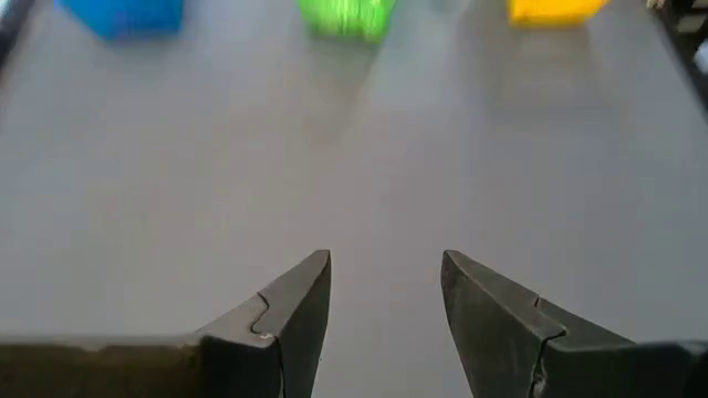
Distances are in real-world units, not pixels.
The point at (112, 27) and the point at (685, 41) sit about 24.2 in from each other.
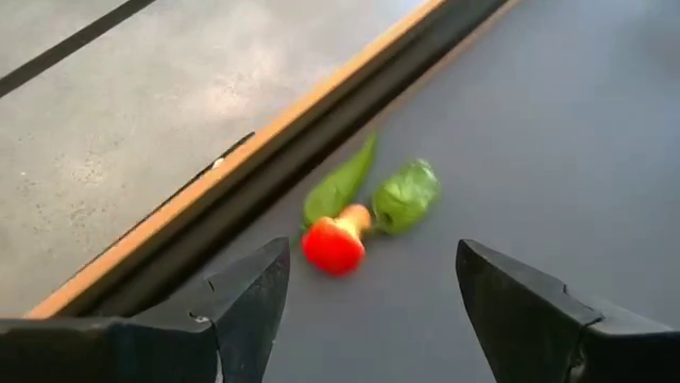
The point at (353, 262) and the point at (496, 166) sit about 3.7 in from each other.
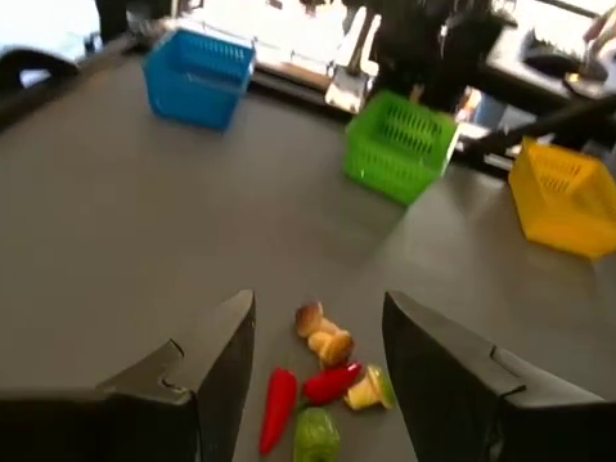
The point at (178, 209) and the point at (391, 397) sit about 9.2 in from each other.
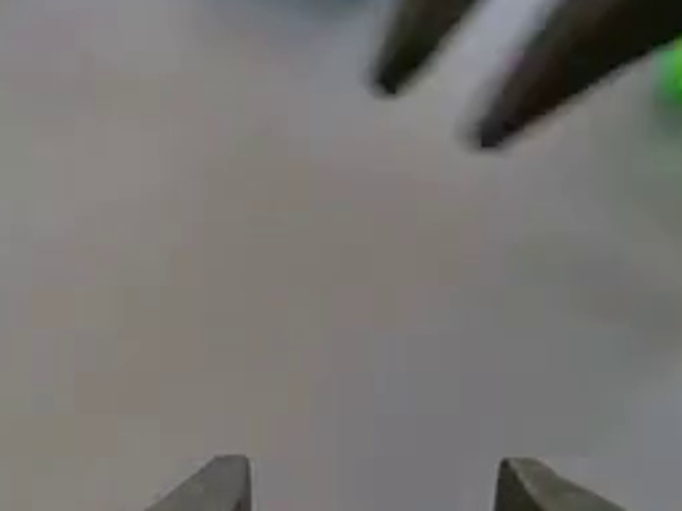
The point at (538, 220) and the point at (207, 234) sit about 5.4 in from each other.
